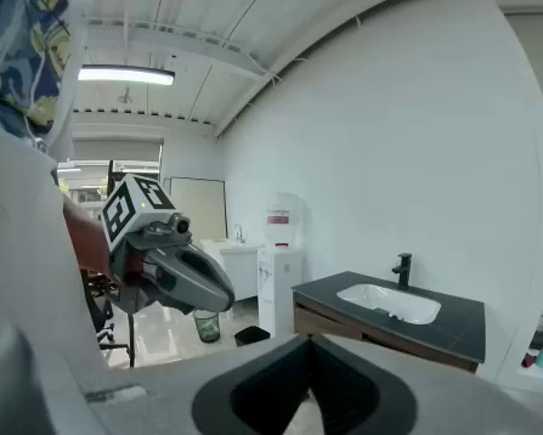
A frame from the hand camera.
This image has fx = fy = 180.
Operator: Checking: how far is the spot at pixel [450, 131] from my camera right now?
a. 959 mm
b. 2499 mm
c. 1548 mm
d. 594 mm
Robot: d.
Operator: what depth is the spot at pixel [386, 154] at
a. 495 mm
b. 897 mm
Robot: b.
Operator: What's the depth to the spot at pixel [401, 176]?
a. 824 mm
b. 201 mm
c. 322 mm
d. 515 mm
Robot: a.
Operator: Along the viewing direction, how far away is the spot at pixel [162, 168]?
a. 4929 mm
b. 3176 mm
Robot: b.
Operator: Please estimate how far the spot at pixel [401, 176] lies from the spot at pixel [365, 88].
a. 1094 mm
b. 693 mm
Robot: b.
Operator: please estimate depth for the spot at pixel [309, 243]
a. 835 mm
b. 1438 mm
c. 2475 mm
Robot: b.
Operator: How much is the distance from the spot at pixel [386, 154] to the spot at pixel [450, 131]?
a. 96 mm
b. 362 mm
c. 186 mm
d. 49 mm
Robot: b.
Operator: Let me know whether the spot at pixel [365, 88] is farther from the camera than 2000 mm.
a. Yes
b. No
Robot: b.
